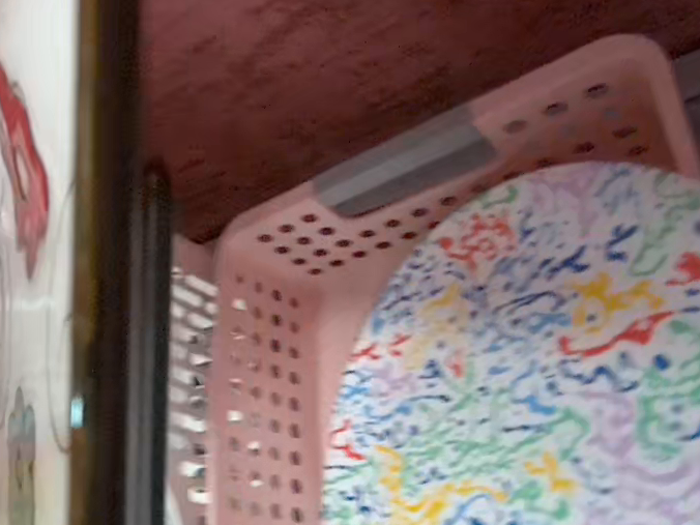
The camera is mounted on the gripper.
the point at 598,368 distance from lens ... 298mm
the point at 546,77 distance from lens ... 333mm
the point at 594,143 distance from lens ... 347mm
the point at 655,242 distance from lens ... 291mm
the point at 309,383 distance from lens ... 433mm
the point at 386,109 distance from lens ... 441mm
